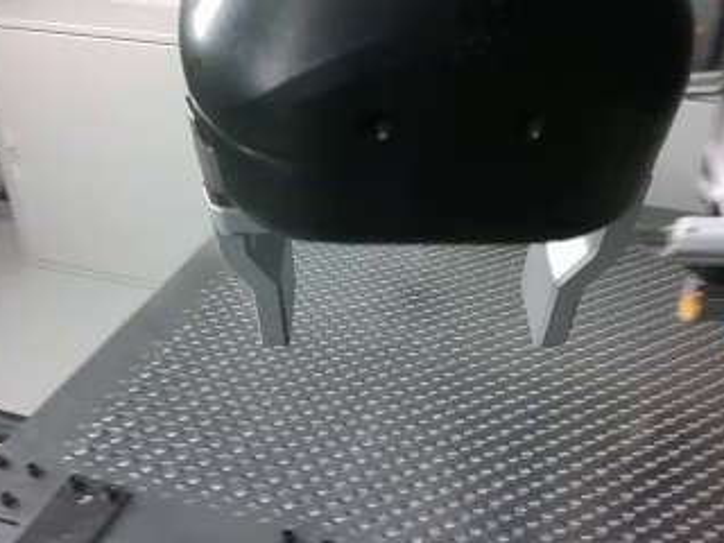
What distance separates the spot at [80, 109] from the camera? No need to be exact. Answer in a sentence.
Along the camera's viewing axis, the spot at [80, 109] is 1681 mm out.
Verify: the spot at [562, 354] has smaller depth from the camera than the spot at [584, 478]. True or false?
false
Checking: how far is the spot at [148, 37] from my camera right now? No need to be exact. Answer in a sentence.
The distance from the camera to the spot at [148, 37] comes out to 1548 mm.
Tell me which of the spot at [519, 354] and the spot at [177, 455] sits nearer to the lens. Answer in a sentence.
Measured from the camera, the closer of the spot at [519, 354] and the spot at [177, 455] is the spot at [177, 455].
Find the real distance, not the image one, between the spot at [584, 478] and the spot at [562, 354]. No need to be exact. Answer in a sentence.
The 3D distance between the spot at [584, 478] and the spot at [562, 354] comes to 160 mm.
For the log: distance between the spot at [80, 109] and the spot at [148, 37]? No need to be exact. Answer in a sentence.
Going straight from the spot at [80, 109] to the spot at [148, 37] covers 277 mm.
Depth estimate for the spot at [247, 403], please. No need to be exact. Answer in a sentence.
The depth of the spot at [247, 403] is 610 mm.
